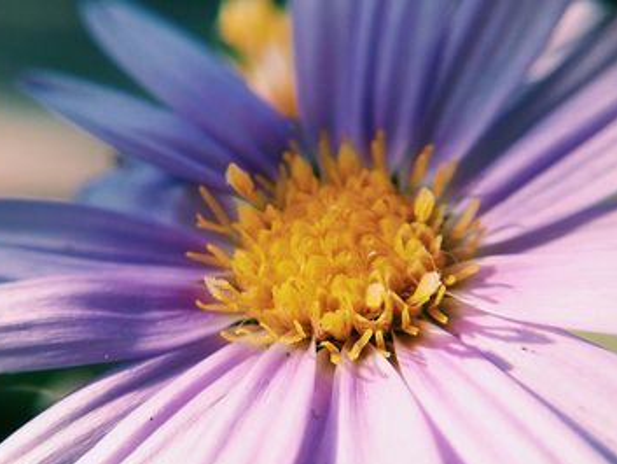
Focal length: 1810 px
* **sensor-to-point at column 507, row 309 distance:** 0.077 meters
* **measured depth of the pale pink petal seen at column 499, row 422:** 0.070 meters
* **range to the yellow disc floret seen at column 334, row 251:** 0.082 meters
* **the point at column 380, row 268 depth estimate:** 0.081 meters
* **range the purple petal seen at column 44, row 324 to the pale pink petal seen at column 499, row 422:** 0.020 meters
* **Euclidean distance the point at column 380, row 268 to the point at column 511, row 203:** 0.007 meters
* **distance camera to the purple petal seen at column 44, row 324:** 0.076 meters
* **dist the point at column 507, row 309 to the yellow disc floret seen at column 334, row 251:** 0.009 meters
